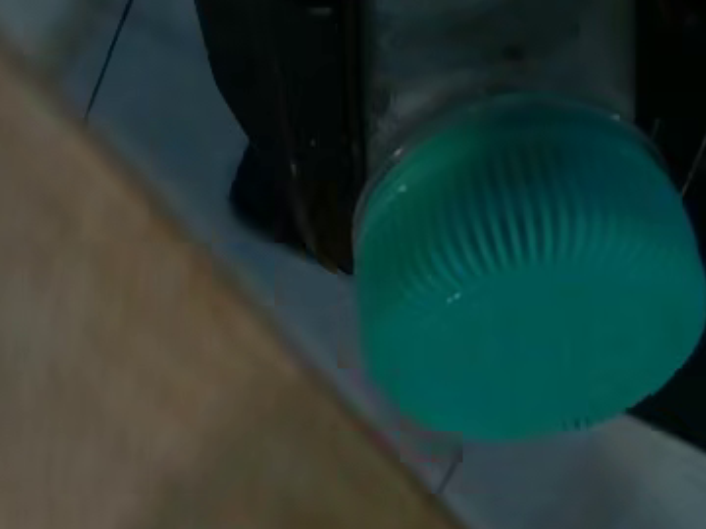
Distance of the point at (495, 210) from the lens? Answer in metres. 0.062 m.
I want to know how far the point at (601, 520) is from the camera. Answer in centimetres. 82.1 cm.
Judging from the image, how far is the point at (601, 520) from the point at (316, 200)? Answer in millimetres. 840 mm.
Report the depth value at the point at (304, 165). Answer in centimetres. 7.8 cm.
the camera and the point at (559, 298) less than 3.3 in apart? Yes.
